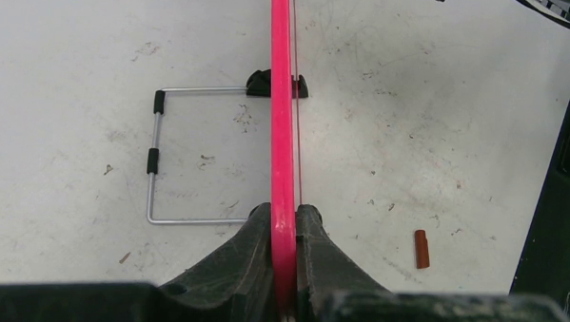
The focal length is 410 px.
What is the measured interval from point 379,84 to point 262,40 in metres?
0.159

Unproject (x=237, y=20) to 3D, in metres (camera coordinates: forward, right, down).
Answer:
(0.531, -0.060, -0.180)

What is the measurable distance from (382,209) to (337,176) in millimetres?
61

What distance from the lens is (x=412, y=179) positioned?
0.470m

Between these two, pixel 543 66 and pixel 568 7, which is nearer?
pixel 568 7

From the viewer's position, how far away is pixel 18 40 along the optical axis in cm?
46.4

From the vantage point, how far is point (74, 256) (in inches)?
14.63

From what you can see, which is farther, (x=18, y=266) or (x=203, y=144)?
(x=203, y=144)

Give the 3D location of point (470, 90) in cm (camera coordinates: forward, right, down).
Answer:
(55.2, 25.4, -9.6)

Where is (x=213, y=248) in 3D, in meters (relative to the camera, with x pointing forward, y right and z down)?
(0.396, -0.068, 0.084)

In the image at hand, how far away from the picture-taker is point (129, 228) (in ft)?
1.283

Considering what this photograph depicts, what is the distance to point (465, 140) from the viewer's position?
0.511m

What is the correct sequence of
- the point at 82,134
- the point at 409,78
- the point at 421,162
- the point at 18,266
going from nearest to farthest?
the point at 18,266
the point at 82,134
the point at 421,162
the point at 409,78

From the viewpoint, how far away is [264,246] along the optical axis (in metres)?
0.103

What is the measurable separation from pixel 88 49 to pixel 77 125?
0.329 feet

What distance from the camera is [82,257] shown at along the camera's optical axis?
37.2 cm

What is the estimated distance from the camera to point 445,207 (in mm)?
461

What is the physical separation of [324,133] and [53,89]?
0.967ft

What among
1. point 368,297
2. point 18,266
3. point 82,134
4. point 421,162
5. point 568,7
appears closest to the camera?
point 368,297

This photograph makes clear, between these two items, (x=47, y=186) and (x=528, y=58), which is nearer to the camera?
(x=47, y=186)

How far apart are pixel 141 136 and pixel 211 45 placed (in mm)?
148

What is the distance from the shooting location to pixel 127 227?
0.391m

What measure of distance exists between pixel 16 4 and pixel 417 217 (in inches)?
20.41
